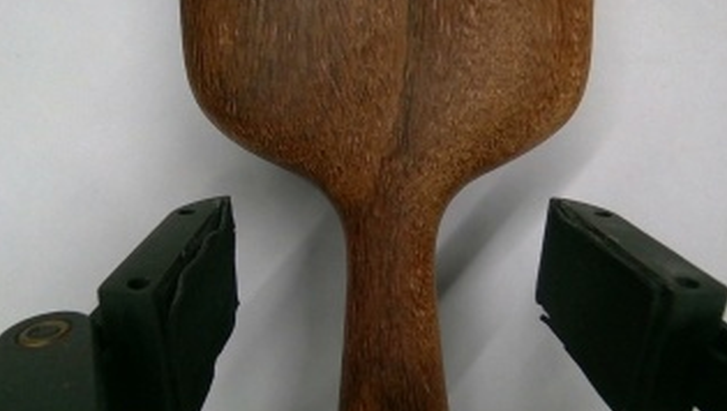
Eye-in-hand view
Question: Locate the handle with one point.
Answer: 393,338

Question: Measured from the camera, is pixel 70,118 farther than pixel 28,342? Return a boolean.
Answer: True

